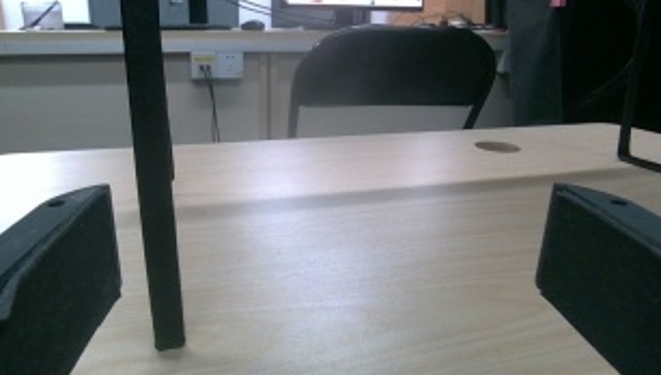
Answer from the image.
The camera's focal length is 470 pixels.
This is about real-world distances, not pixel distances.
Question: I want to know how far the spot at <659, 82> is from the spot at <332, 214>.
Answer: About 138.8 centimetres.

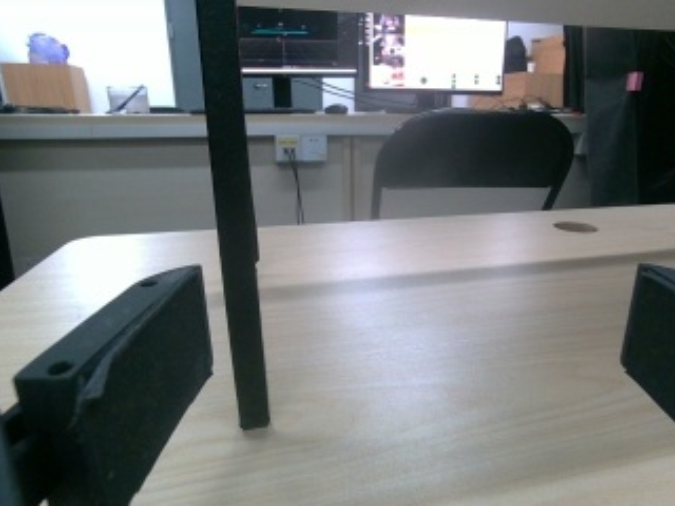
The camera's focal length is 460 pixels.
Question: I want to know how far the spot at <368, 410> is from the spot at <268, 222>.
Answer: About 139.5 centimetres.

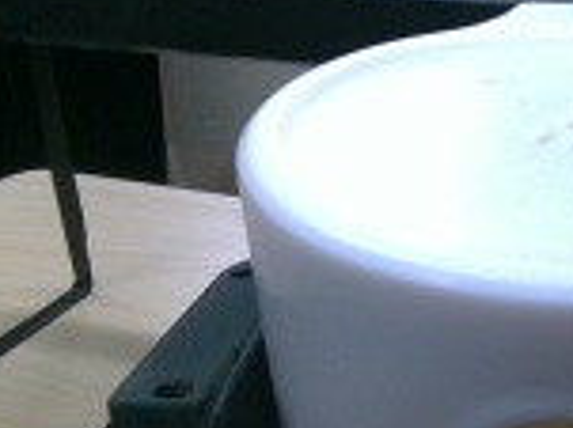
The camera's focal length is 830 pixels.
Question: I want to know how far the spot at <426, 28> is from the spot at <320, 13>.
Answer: About 2.3 centimetres.

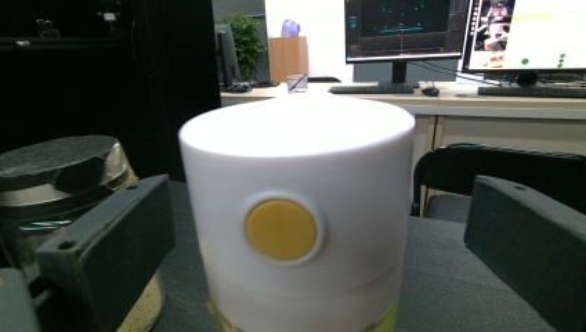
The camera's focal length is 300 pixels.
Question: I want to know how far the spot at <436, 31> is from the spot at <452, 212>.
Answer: About 96.5 centimetres.

